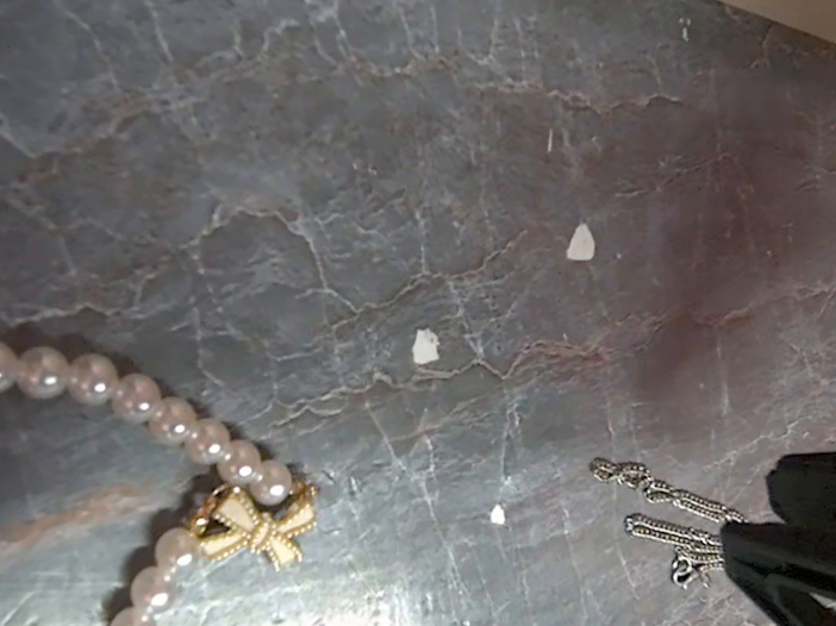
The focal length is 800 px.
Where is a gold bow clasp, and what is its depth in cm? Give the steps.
Location: (257, 526)
Edges: (190, 520), (313, 525)
Span in pixels = sqrt((313 - 190)^2 + (525 - 520)^2) = 123 px
Real span: about 2.3 cm
Distance from the camera = focal length * real span / span in pixels = 800 * 2.3 / 123 = 15.0 cm
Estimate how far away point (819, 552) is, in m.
0.153
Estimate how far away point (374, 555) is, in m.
0.171
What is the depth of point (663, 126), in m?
0.202
